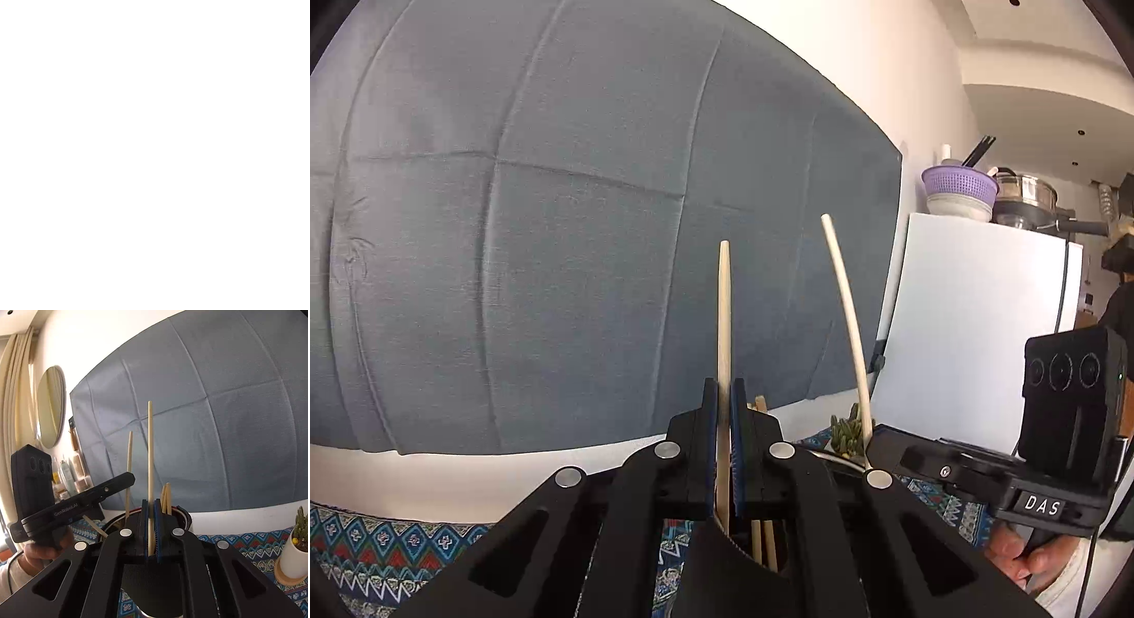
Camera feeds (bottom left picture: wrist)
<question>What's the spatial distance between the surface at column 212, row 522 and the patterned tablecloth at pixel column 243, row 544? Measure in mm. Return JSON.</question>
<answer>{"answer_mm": 129}</answer>
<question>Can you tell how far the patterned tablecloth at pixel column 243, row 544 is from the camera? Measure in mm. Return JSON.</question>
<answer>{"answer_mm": 227}</answer>
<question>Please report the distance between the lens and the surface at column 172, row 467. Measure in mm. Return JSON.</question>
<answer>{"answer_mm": 410}</answer>
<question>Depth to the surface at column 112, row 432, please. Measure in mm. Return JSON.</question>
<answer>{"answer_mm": 497}</answer>
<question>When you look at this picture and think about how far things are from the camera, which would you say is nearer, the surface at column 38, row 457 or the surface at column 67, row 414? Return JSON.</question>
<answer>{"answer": "surface at column 38, row 457"}</answer>
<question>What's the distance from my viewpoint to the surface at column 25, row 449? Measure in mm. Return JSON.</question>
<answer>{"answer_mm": 118}</answer>
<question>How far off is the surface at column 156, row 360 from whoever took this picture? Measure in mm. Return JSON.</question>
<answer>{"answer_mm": 342}</answer>
